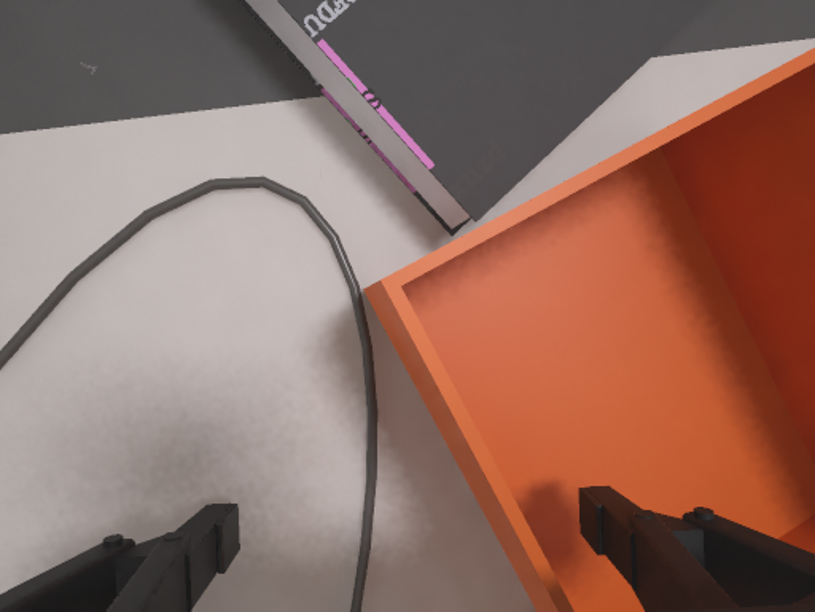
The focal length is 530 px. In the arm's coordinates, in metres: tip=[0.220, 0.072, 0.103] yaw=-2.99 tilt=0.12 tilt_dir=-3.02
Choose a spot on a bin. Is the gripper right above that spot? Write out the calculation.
Bin: at (632, 340)
Where the gripper would land: (401, 493)
Offset right in the image ≈ 0.085 m
Offset up in the image ≈ 0.049 m
Image right, in the arm's axes = (cos(yaw), sin(yaw)) = (cos(-2.99), sin(-2.99)) = (-0.989, -0.151)
Image up, in the arm's axes = (-sin(yaw), cos(yaw)) = (0.151, -0.989)
Move = offset right × image right + offset up × image up = 0.085 × (-0.989, -0.151) + 0.049 × (0.151, -0.989) = (-0.077, -0.061) m
Goal = tip + move = (0.220, 0.072) + (-0.077, -0.061) = (0.143, 0.011) m
Distance to move = √((-0.077)² + (-0.061)²) = 0.098 m
Lined up (within 0.02 m)? 0.098 ≥ 0.02, so no
